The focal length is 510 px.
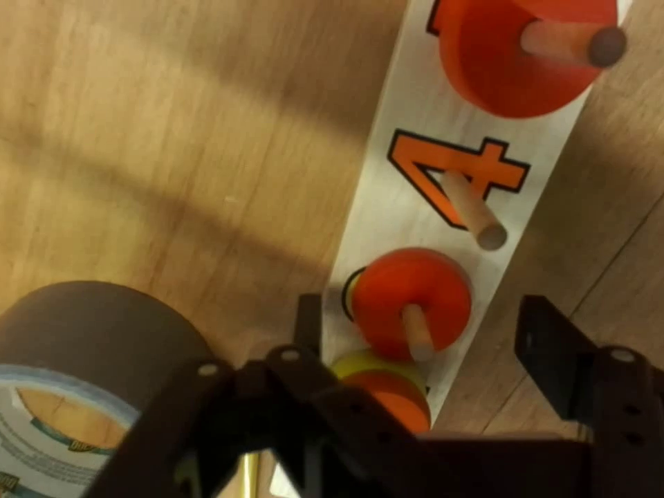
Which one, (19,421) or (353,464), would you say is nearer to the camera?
(353,464)

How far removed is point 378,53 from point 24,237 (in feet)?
0.435

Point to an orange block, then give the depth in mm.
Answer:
(400,397), 168 mm

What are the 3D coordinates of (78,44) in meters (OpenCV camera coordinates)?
(-0.073, -0.059, 0.146)

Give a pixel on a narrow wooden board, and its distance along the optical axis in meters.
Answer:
(382, 228), 0.170 meters

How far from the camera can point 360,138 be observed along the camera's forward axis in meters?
0.157

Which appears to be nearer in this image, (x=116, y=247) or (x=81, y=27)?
(x=81, y=27)

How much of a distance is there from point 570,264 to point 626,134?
0.045 m

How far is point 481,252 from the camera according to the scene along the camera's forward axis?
17.2 centimetres

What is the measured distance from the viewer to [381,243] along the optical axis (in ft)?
0.564

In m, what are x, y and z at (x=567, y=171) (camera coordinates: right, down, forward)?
(0.074, -0.024, 0.160)

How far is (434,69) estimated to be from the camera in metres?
0.147

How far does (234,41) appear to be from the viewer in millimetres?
145

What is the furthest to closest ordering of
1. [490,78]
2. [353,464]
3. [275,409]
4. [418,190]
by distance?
1. [418,190]
2. [490,78]
3. [275,409]
4. [353,464]

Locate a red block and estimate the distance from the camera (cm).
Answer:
(393, 287), 17.0 cm

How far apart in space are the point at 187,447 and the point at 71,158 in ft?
0.366

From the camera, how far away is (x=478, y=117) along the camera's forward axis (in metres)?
0.153

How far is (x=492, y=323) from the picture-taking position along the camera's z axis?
0.185 metres

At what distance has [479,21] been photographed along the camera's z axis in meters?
0.134

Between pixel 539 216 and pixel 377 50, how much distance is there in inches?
2.94
